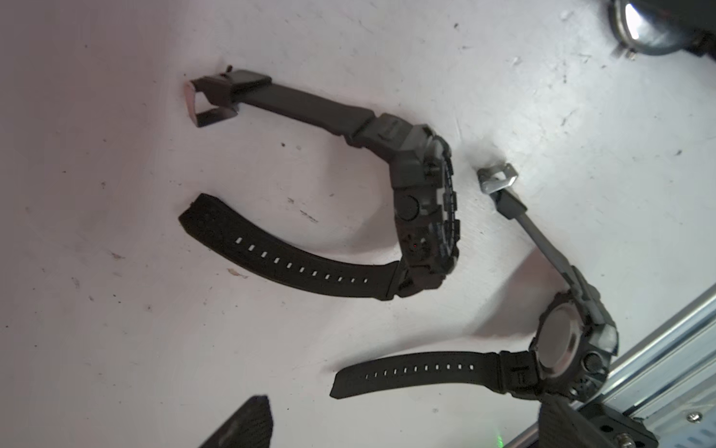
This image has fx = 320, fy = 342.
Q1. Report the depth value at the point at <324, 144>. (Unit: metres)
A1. 0.149 m.

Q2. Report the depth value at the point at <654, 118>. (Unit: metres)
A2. 0.123 m.

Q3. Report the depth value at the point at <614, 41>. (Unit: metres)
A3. 0.114 m.

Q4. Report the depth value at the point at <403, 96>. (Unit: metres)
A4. 0.135 m.

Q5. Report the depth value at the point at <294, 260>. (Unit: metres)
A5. 0.169 m.

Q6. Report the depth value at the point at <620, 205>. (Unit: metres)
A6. 0.141 m.

